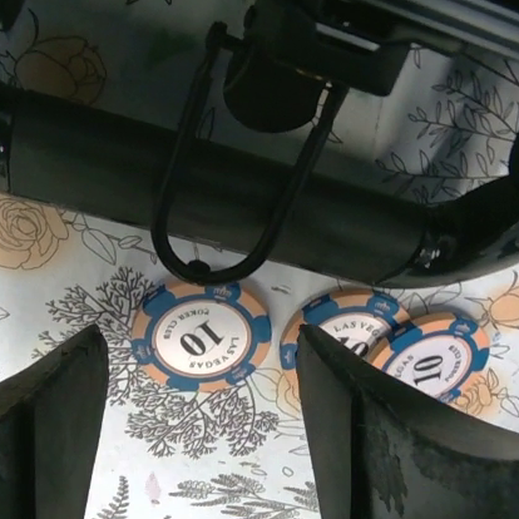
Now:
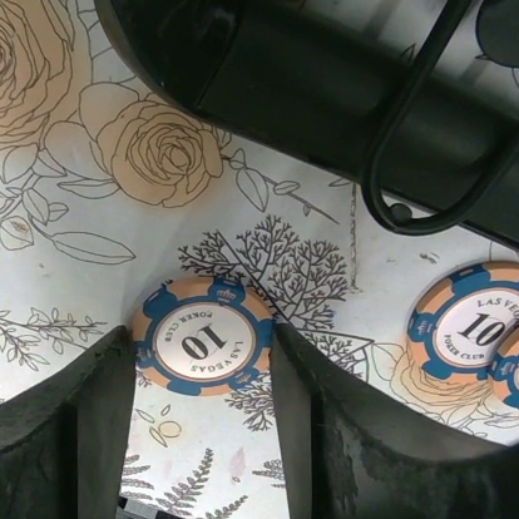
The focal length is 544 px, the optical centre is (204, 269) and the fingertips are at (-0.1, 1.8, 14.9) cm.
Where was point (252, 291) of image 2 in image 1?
[123, 334]
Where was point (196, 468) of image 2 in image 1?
[115, 494]
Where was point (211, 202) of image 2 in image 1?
[65, 261]
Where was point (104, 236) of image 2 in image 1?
out of view
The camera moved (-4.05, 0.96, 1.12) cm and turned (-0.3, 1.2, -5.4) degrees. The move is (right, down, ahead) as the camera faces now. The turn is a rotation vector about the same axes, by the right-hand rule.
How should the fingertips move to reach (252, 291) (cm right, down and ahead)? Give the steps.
In image 1: (123, 334)
Lens distortion: small
Without the rotation = (123, 334) rotated by (0.3, -1.2, 5.4) degrees = (106, 323)
Parallax in x = 106 − 252 = -146 px
Pixels from centre = 106 − 204 = -98 px
Depth = (focal length × move right − pixels from centre × move ahead) ÷ parallax = (544 × (-4.05) − (-98) × 1.12) ÷ (-146) = (-2203.2 − (-109.76)) ÷ (-146) = -2093.44 ÷ (-146) = 14.3 cm
Right of the camera = (x − centre x) × depth ÷ focal length = (252 − 204) × 14.3 ÷ 544 = 1.3 cm
Down from the camera = (y − centre y) × depth ÷ focal length = (291 − 269) × 14.3 ÷ 544 = 0.6 cm
From the fingertips = (right, down, depth) − fingertips = (1.3, 0.6, 14.3) − (-0.1, 1.8, 14.9) = (1.4, -1.2, -0.6) cm
Between the fingers? maybe
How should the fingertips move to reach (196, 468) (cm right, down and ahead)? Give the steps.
In image 1: (115, 494)
Lens distortion: small
Without the rotation = (115, 494) rotated by (0.3, -1.2, 5.4) degrees = (83, 482)
Parallax in x = 83 − 196 = -113 px
Pixels from centre = 83 − 204 = -121 px
Depth = (focal length × move right − pixels from centre × move ahead) ÷ parallax = (544 × (-4.05) − (-121) × 1.12) ÷ (-113) = (-2203.2 − (-135.52)) ÷ (-113) = -2067.68 ÷ (-113) = 18.3 cm
Right of the camera = (x − centre x) × depth ÷ focal length = (196 − 204) × 18.3 ÷ 544 = -0.3 cm
Down from the camera = (y − centre y) × depth ÷ focal length = (468 − 269) × 18.3 ÷ 544 = 6.7 cm
From the fingertips = (right, down, depth) − fingertips = (-0.3, 6.7, 18.3) − (-0.1, 1.8, 14.9) = (-0.2, 4.9, 3.4) cm
Between the fingers? no
